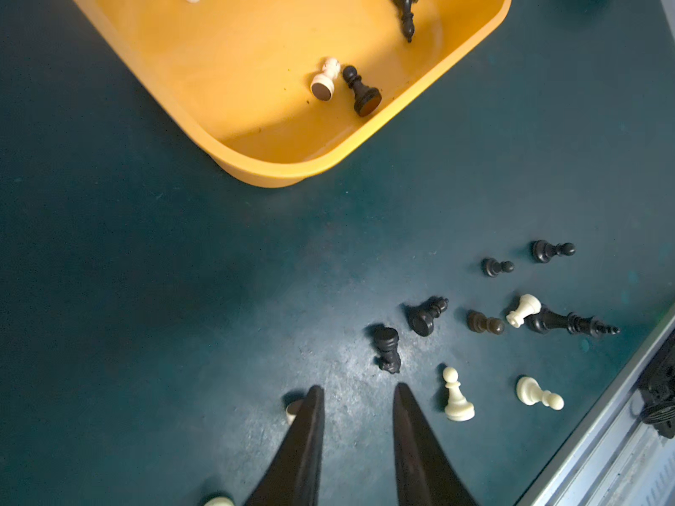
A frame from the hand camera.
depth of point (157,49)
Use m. 0.172 m.
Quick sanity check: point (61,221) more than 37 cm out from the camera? No.
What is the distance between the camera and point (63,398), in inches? 6.0 in.
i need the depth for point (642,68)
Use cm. 33.8 cm.
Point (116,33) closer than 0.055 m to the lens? No.
